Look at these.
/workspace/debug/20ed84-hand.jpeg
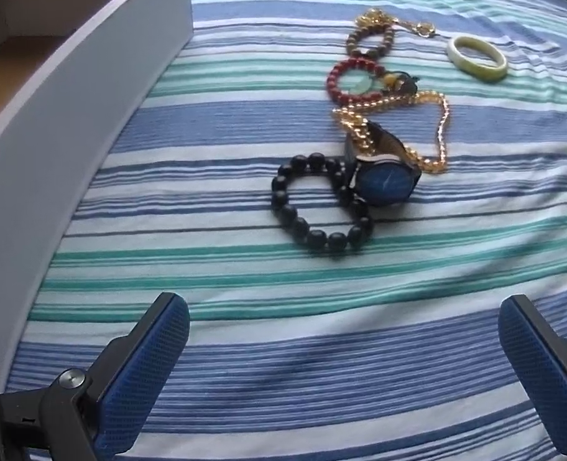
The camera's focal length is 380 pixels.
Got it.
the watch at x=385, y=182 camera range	245mm.
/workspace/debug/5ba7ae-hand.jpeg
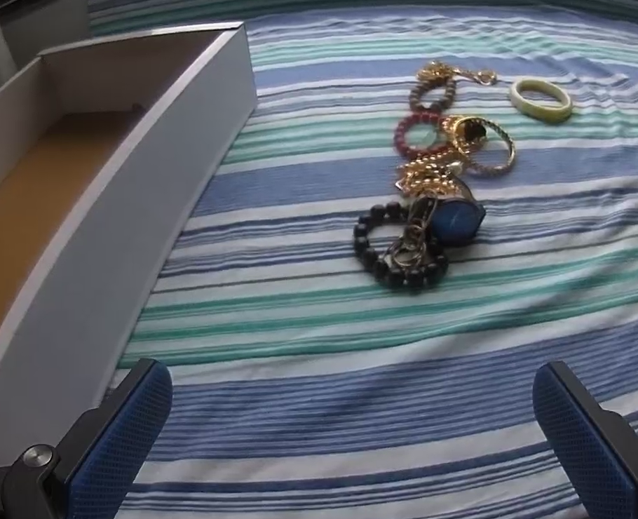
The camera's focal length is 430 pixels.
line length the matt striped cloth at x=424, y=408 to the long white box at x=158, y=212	230mm.
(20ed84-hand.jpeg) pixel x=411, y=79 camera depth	315mm.
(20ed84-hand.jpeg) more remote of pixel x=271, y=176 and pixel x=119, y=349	Pixel x=271, y=176.
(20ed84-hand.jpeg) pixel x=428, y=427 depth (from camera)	184mm.
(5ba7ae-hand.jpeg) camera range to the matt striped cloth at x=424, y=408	241mm.
